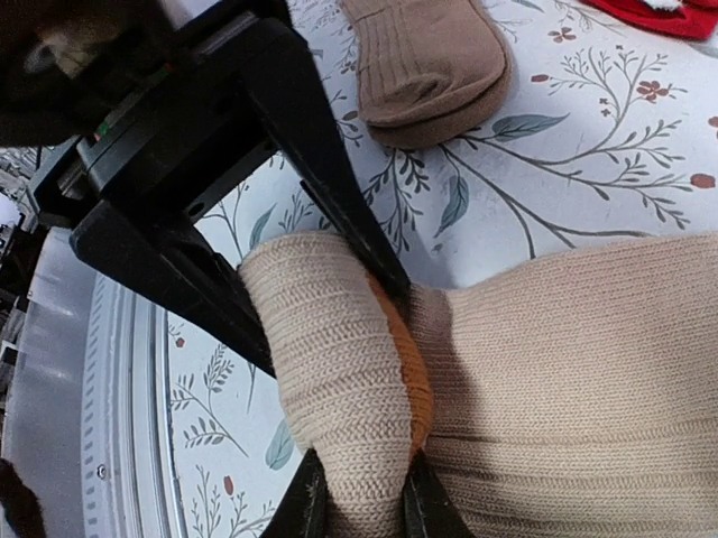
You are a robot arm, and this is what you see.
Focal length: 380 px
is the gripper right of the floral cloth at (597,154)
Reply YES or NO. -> NO
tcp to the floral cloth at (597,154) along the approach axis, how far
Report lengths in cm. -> 5.7 centimetres forward.
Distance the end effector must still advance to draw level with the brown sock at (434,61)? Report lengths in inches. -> Approximately 5.2 inches.
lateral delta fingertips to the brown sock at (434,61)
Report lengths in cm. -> Approximately 3.6 centimetres to the right.
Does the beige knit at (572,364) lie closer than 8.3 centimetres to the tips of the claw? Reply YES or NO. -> YES
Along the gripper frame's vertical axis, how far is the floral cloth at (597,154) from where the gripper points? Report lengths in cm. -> It's 7.5 centimetres up in the gripper's frame.
